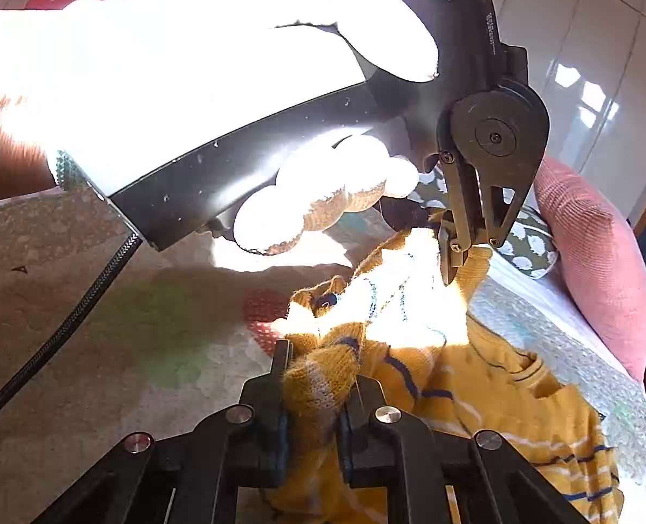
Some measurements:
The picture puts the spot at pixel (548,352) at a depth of 34.4 cm.
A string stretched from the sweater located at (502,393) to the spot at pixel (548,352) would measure 18.3 cm.
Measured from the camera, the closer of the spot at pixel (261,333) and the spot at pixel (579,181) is the spot at pixel (261,333).
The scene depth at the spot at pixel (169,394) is 16.8 cm.
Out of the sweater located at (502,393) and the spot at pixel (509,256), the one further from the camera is the spot at pixel (509,256).
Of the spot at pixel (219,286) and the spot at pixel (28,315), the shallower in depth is the spot at pixel (28,315).
